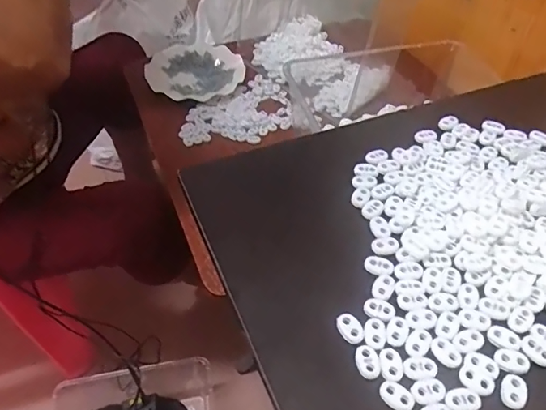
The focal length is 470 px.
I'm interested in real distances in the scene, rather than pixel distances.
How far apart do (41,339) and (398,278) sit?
41.00 inches

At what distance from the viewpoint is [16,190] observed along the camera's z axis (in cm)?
80.6

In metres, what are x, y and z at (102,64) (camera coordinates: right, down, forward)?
(-0.389, -0.321, 1.071)

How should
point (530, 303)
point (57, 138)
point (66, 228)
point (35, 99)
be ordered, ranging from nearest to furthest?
point (530, 303) → point (35, 99) → point (66, 228) → point (57, 138)

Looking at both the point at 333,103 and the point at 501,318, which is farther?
the point at 333,103

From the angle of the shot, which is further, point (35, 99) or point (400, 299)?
point (35, 99)

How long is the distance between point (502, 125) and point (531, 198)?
110 millimetres

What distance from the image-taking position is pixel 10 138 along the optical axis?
29.68 inches

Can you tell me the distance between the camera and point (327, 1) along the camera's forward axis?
1192 mm

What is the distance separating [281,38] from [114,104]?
46.9cm

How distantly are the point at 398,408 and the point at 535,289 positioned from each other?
0.480ft

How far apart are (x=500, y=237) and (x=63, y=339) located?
1079 mm

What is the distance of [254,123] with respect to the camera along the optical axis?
2.682 ft

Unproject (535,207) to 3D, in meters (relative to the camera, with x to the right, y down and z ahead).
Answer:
(0.228, 0.002, 0.407)

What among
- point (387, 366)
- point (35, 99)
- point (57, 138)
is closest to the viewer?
point (387, 366)

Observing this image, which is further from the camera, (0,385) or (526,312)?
(0,385)

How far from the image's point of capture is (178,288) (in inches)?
48.66

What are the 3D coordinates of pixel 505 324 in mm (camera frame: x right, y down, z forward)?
(168, 86, 339)

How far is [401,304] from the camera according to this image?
348mm

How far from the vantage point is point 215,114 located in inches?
33.22

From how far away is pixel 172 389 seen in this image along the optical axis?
101.7 cm

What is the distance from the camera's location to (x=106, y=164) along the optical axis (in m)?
1.531

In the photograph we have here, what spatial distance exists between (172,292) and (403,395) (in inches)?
39.23
